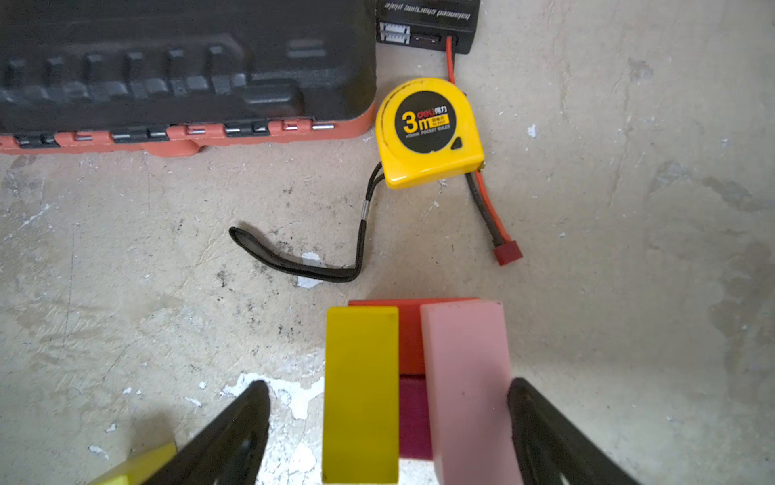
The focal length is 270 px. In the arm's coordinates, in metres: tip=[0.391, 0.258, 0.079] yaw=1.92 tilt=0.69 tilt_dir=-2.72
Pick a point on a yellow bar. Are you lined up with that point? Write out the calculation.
Yellow bar: pixel (361, 332)
Going straight down, the gripper lands at: (385, 390)
Gap right in the picture ≈ -0.009 m
Gap up in the picture ≈ 0.019 m
Picture right, in the arm's axes = (cos(yaw), sin(yaw)) = (cos(1.92), sin(1.92)) = (-0.342, 0.940)
Picture up, in the arm's axes = (-sin(yaw), cos(yaw)) = (-0.940, -0.342)
Move = gap right * picture right + gap up * picture up = -0.009 * (-0.342, 0.940) + 0.019 * (-0.940, -0.342) = (-0.015, -0.015) m
Target = tip + move = (0.391, 0.258) + (-0.015, -0.015) = (0.376, 0.243) m
Distance to move = sqrt((-0.015)^2 + (-0.015)^2) = 0.021 m
Lined up (within 0.02 m)? 0.021 >= 0.02, so no
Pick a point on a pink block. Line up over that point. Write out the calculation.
Pink block: pixel (464, 327)
Going straight down, the gripper lands at: (385, 390)
Gap right in the picture ≈ 0.030 m
Gap up in the picture ≈ 0.021 m
Picture right, in the arm's axes = (cos(yaw), sin(yaw)) = (cos(1.92), sin(1.92)) = (-0.342, 0.940)
Picture up, in the arm's axes = (-sin(yaw), cos(yaw)) = (-0.940, -0.342)
Move = gap right * picture right + gap up * picture up = 0.030 * (-0.342, 0.940) + 0.021 * (-0.940, -0.342) = (-0.030, 0.021) m
Target = tip + move = (0.391, 0.258) + (-0.030, 0.021) = (0.361, 0.279) m
Distance to move = sqrt((-0.030)^2 + 0.021^2) = 0.037 m
Lined up to begin with (within 0.02 m)? 0.037 >= 0.02, so no
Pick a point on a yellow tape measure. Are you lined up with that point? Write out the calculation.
Yellow tape measure: pixel (429, 142)
Going straight down, the gripper lands at: (385, 390)
Gap right in the picture ≈ 0.024 m
Gap up in the picture ≈ 0.113 m
Picture right, in the arm's axes = (cos(yaw), sin(yaw)) = (cos(1.92), sin(1.92)) = (-0.342, 0.940)
Picture up, in the arm's axes = (-sin(yaw), cos(yaw)) = (-0.940, -0.342)
Move = gap right * picture right + gap up * picture up = 0.024 * (-0.342, 0.940) + 0.113 * (-0.940, -0.342) = (-0.114, -0.016) m
Target = tip + move = (0.391, 0.258) + (-0.114, -0.016) = (0.277, 0.242) m
Distance to move = sqrt((-0.114)^2 + (-0.016)^2) = 0.115 m
Lined up (within 0.02 m)? 0.115 >= 0.02, so no
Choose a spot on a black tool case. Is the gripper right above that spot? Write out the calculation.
Black tool case: pixel (130, 68)
Going straight down, the gripper lands at: (385, 390)
Gap right in the picture ≈ -0.122 m
Gap up in the picture ≈ 0.135 m
Picture right, in the arm's axes = (cos(yaw), sin(yaw)) = (cos(1.92), sin(1.92)) = (-0.342, 0.940)
Picture up, in the arm's axes = (-sin(yaw), cos(yaw)) = (-0.940, -0.342)
Move = gap right * picture right + gap up * picture up = -0.122 * (-0.342, 0.940) + 0.135 * (-0.940, -0.342) = (-0.085, -0.161) m
Target = tip + move = (0.391, 0.258) + (-0.085, -0.161) = (0.306, 0.097) m
Distance to move = sqrt((-0.085)^2 + (-0.161)^2) = 0.182 m
Lined up (within 0.02 m)? 0.182 >= 0.02, so no
